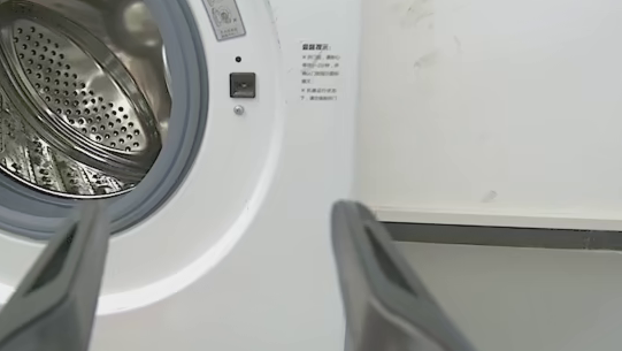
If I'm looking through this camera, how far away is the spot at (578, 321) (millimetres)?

999 millimetres.

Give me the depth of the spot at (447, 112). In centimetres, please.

111.1 centimetres.

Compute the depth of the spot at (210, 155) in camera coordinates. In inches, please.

20.2 inches.

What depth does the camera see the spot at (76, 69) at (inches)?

33.8 inches.

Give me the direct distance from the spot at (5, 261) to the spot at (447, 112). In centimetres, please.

82.1 centimetres.

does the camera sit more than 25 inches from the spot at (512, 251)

Yes.

